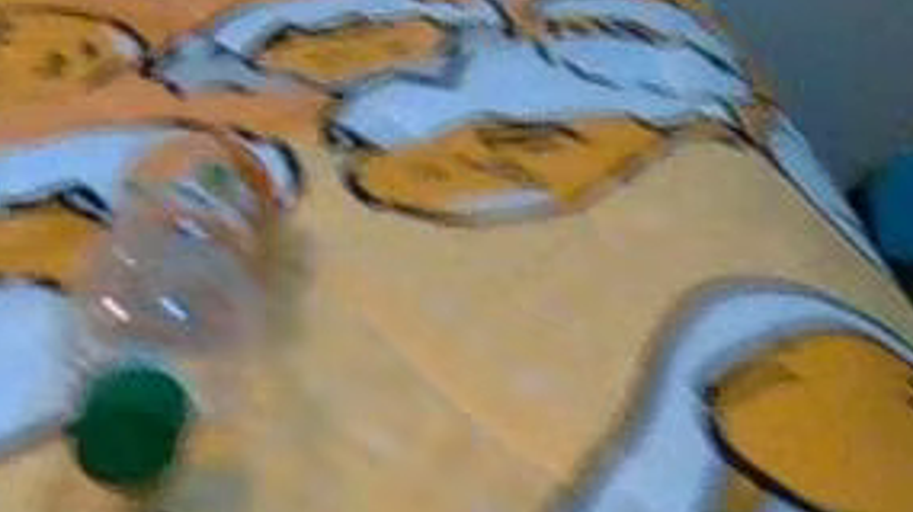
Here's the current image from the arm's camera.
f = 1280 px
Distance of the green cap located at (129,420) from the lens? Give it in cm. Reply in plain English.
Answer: The estimated depth of the green cap located at (129,420) from the camera is 28.9 cm.
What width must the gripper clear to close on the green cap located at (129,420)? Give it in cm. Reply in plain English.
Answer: The physical width of the green cap located at (129,420) comes out to 2.3 cm.
